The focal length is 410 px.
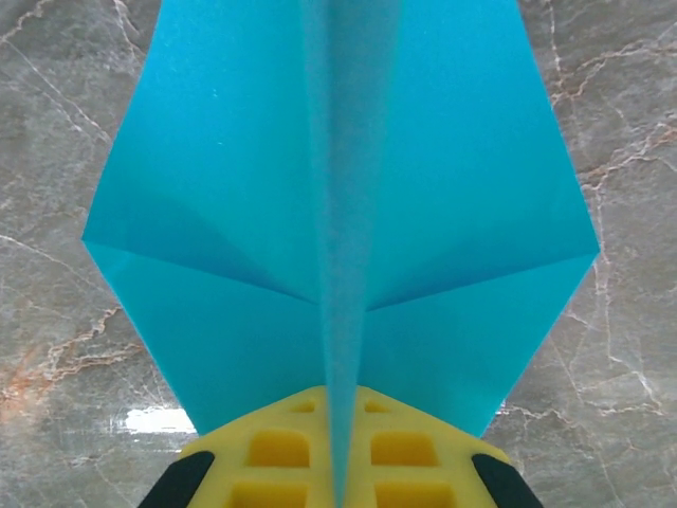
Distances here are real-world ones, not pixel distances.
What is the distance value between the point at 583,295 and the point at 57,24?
11.8cm

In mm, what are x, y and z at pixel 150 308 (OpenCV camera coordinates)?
(-40, 12, 86)

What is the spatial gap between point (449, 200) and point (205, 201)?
4.8 centimetres

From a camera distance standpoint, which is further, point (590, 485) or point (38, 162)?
point (590, 485)

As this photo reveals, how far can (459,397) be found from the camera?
0.09 metres

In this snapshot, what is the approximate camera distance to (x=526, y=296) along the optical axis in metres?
0.09

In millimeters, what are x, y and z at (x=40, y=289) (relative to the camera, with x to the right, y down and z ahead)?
(-64, 8, 86)

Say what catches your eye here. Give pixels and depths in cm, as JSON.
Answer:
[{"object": "paper plane", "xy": [233, 212], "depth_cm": 8.2}]

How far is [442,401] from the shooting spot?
93 mm

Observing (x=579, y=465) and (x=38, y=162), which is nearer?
(x=38, y=162)

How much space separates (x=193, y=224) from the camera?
0.08m

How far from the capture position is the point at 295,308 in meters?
0.09

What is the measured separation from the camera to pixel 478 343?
0.295 ft

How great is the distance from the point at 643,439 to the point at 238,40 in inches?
5.10

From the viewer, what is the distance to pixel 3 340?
89 mm

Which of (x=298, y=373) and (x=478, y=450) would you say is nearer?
(x=478, y=450)

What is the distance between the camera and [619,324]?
0.307 feet

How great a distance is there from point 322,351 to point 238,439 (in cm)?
2.7
